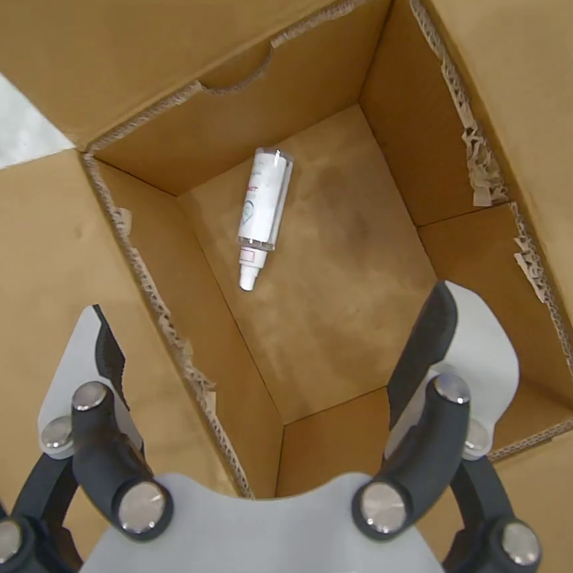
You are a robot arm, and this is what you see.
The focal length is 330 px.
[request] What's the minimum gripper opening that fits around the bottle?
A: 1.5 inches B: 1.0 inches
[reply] A
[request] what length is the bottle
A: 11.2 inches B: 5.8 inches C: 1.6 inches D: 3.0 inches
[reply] B
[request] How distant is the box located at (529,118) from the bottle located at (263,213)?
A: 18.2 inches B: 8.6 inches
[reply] B
